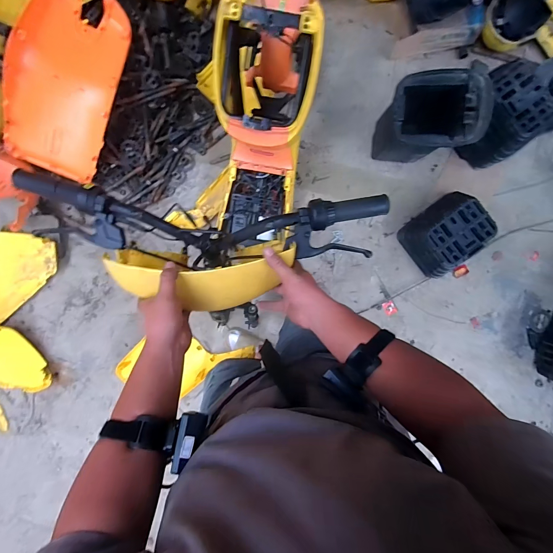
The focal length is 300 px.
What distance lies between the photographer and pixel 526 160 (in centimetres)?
135.1

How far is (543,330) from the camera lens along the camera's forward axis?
137.2 centimetres

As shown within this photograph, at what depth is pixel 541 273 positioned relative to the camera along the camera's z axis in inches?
53.99

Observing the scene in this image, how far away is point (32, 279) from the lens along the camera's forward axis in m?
1.303

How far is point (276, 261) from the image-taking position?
0.468 meters

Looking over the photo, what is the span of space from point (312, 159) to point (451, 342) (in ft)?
3.383

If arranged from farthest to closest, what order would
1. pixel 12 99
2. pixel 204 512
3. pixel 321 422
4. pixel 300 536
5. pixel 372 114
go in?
pixel 372 114
pixel 12 99
pixel 321 422
pixel 204 512
pixel 300 536

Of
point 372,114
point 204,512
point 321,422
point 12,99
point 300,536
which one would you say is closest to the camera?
point 300,536

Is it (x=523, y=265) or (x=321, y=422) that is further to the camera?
(x=523, y=265)

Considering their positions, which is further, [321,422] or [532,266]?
[532,266]

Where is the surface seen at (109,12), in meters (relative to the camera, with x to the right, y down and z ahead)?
(-0.588, -0.927, 1.067)

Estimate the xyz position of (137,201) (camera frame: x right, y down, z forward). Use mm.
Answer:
(-601, -326, 1313)

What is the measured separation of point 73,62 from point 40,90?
152mm

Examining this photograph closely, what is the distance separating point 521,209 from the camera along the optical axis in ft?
4.412

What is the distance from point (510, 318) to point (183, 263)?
4.922 feet

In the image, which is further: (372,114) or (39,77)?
(372,114)

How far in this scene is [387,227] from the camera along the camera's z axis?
1338 millimetres

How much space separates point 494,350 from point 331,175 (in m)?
1.086

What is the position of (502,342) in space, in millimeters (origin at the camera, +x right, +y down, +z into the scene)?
(1032, 302, 1387)

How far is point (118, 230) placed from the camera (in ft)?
1.692

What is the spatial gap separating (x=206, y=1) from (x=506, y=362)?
6.688ft

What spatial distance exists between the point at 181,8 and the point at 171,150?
23.70 inches

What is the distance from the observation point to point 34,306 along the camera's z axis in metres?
1.333
